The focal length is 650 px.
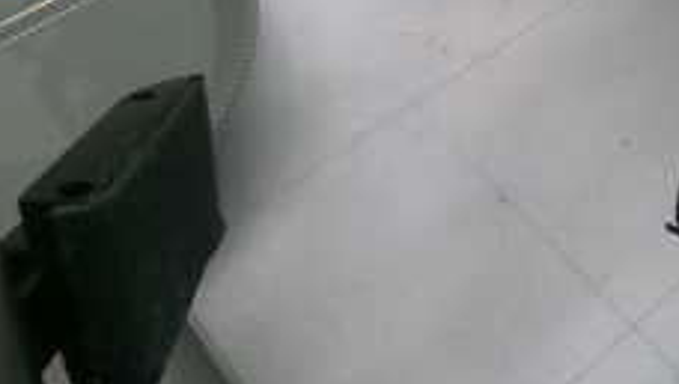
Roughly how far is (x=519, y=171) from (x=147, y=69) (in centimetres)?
12.5

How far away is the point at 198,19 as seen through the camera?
0.748 ft

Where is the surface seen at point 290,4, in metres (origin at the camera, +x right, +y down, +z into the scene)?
(-0.017, -0.066, 0.230)

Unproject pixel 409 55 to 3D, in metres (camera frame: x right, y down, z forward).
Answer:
(0.024, -0.046, 0.214)

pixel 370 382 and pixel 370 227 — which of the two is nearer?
pixel 370 382

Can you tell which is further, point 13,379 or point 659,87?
point 659,87

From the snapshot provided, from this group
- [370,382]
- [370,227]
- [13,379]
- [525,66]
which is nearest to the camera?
[13,379]

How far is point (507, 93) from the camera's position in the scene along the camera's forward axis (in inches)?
7.96

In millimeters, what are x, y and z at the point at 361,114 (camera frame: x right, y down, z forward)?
(8, -25, 205)

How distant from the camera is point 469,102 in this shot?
20.2cm

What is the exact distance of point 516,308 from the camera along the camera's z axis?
0.558ft

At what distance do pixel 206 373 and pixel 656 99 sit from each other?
6.09 inches

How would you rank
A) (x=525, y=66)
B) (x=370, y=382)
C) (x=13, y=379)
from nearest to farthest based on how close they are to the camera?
(x=13, y=379)
(x=370, y=382)
(x=525, y=66)

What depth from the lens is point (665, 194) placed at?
0.180 m

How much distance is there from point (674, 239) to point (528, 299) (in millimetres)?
46

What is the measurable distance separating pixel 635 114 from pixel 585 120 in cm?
1.6

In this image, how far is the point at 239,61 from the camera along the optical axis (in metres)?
0.188

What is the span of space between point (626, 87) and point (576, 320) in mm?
80

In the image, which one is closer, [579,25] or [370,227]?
[370,227]

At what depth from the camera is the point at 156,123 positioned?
91mm

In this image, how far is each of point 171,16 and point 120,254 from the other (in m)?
0.170

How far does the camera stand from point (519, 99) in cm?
20.1

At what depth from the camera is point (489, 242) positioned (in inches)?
7.07
